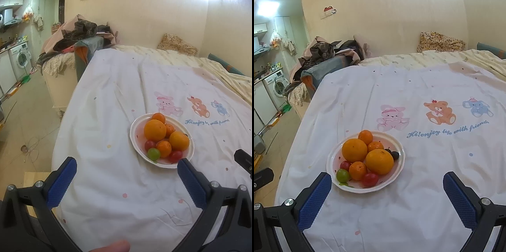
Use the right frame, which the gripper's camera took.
**Question:** Between pixel (332, 33) and the white plate @ (400, 161), which is nearer the lens?
**Answer:** The white plate @ (400, 161)

**Question:** What depth would a depth sensor at the camera report for pixel (291, 79)?
**Answer:** Approx. 91.4 centimetres

**Question:** Is the sheet @ (436, 93) located more distant from the camera compared to pixel (463, 238)?
**Answer:** Yes

